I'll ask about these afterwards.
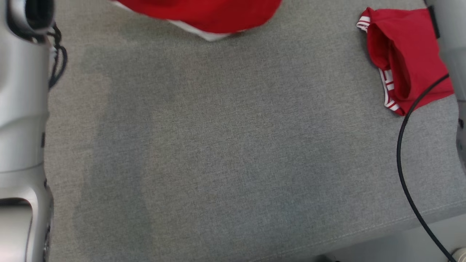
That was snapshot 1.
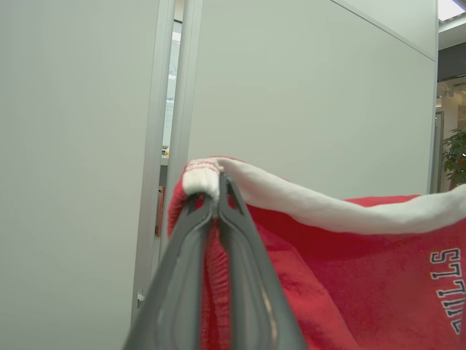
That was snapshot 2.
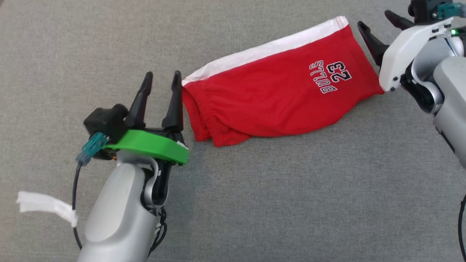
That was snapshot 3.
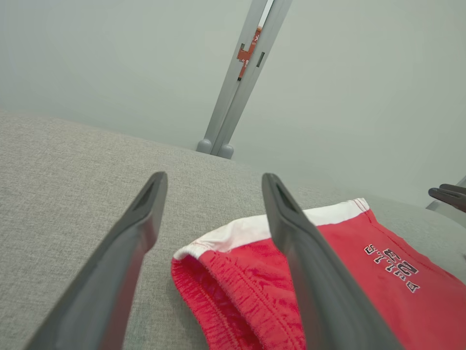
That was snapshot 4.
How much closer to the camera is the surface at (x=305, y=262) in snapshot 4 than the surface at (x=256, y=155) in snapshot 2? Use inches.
19.2 inches
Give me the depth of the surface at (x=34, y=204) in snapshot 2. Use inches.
approximately 13.9 inches
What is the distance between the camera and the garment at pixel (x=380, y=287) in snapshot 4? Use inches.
approximately 10.1 inches
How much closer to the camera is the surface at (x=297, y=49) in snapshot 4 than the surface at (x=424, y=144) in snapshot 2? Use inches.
12.5 inches
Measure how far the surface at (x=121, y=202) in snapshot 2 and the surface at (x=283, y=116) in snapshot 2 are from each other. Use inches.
approximately 16.5 inches
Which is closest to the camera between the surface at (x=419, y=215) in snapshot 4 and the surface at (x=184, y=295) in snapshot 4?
the surface at (x=184, y=295) in snapshot 4
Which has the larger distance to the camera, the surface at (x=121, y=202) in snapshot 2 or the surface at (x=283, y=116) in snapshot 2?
the surface at (x=283, y=116) in snapshot 2
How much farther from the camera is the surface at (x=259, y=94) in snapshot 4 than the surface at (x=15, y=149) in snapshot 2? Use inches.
11.3 inches
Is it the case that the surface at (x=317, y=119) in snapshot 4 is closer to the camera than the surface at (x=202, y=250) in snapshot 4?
no
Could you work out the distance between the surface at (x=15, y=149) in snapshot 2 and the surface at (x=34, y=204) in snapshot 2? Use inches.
approximately 3.8 inches
